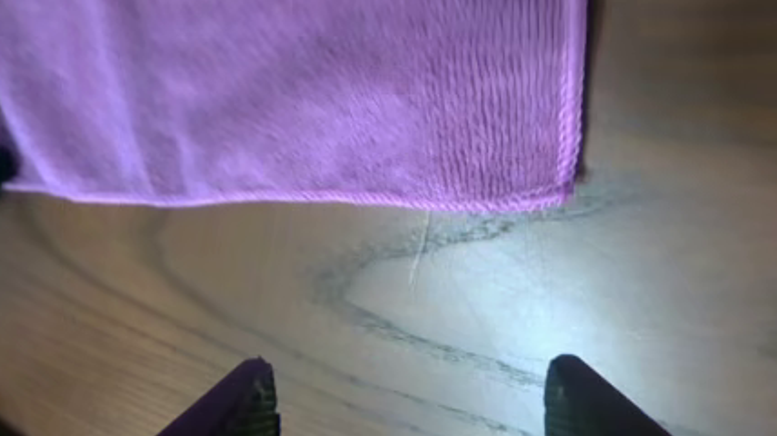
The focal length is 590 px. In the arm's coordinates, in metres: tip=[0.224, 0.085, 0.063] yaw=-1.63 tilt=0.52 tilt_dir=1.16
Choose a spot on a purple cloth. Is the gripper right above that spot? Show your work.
Purple cloth: at (265, 31)
Where the gripper would land: (540, 251)
Gap right in the image: about -0.093 m
Gap up in the image: about 0.058 m
Image right, in the arm's axes = (cos(yaw), sin(yaw)) = (cos(-1.63), sin(-1.63)) = (-0.059, -0.998)
Image up, in the arm's axes = (-sin(yaw), cos(yaw)) = (0.998, -0.059)
Move = gap right * image right + gap up * image up = -0.093 * (-0.059, -0.998) + 0.058 * (0.998, -0.059) = (0.063, 0.089) m
New position = tip + move = (0.224, 0.085) + (0.063, 0.089) = (0.287, 0.174) m
Length of the move = sqrt(0.063^2 + 0.089^2) = 0.109 m
Lined up (within 0.02 m)? 0.109 >= 0.02, so no
